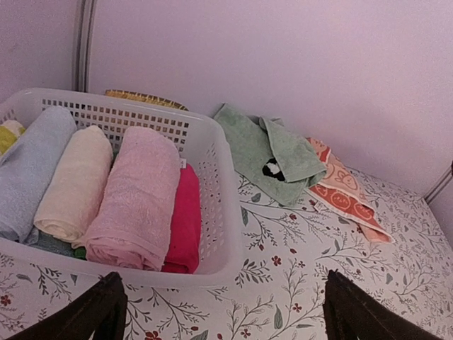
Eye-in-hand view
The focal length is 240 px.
What's the z-distance of the green towel located at (253, 146) from the camera?
A. 72.0 cm
B. 50.9 cm
C. 102.0 cm
D. 144.4 cm
Answer: B
Please compare the cloth located at (128, 235) and the basket located at (197, 136) and say which is nearer to the camera.
A. the basket
B. the cloth
Answer: B
what length is the green towel located at (253, 146)
A. 38.0 cm
B. 25.6 cm
C. 17.3 cm
Answer: B
